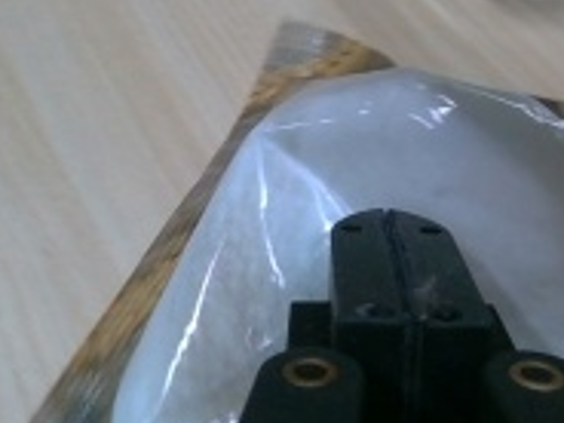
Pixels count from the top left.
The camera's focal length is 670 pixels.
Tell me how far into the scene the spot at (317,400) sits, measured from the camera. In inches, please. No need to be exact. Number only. 3
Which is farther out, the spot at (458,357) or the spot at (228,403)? spot at (228,403)
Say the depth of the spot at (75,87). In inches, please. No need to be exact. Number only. 6
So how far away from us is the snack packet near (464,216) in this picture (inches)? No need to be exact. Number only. 5
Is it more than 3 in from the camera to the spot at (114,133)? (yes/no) Yes
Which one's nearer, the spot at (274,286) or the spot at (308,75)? spot at (274,286)
